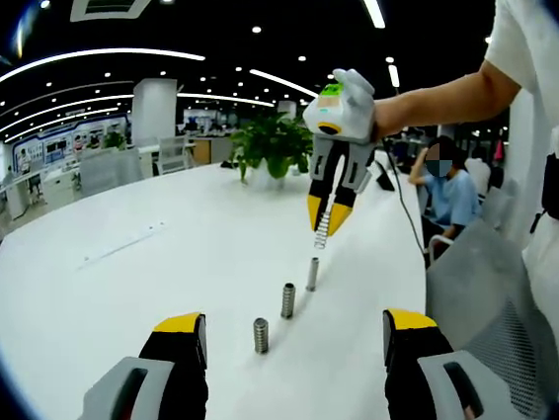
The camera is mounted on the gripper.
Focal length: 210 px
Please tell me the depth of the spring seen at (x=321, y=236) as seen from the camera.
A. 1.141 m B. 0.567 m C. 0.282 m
C
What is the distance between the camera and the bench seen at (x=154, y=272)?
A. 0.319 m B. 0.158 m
A
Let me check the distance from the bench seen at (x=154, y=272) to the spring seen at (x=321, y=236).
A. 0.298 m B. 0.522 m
A
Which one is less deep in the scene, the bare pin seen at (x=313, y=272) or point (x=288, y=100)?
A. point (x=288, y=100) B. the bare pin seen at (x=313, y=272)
B
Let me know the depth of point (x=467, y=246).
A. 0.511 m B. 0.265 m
B
